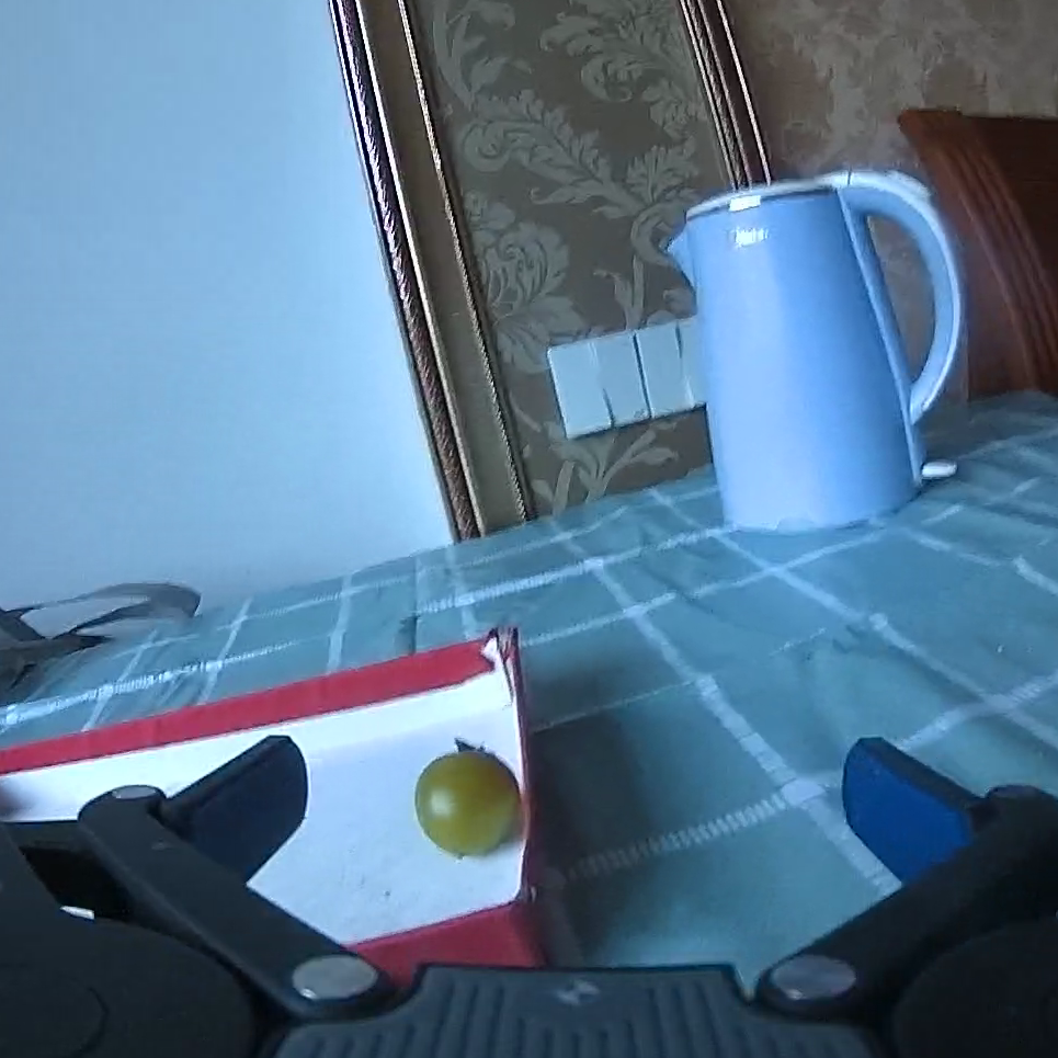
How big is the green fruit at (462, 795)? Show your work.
True size ~ 3.7 cm
Edge pixels: (435, 759), (500, 846)
Size in pixels = sqrt((500 - 435)**2 + (846 - 759)**2) = 109 px
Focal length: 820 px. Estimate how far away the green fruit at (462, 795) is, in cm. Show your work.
Distance = focal length * true size / size in pixels = 820 * 3.7 / 109 = 27.8 cm
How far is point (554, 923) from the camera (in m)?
0.23
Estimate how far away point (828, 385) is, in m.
0.51
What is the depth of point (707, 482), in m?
0.70
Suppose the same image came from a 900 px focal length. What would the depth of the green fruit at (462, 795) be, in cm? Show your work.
Distance = focal length * true size / size in pixels = 900 * 3.7 / 109 = 30.6 cm
